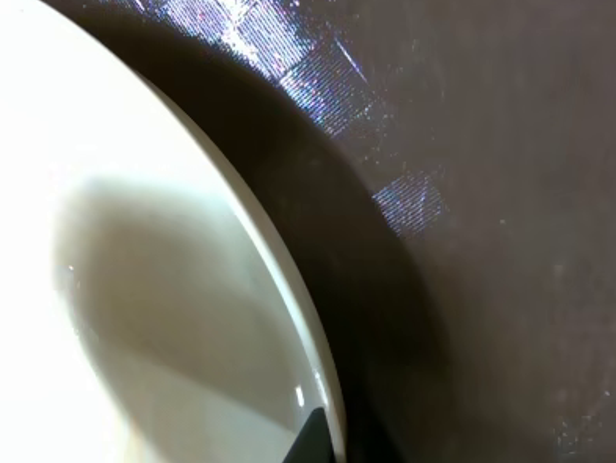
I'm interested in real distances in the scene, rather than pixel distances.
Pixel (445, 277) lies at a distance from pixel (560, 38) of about 0.04 metres.
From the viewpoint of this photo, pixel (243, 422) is 0.11 metres away.
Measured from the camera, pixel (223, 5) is 0.09 metres away.
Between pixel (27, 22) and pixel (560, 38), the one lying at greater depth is pixel (27, 22).
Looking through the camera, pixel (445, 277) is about 0.08 metres away.
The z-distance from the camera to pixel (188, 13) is 0.09 metres.
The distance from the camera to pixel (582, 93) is 0.07 metres.
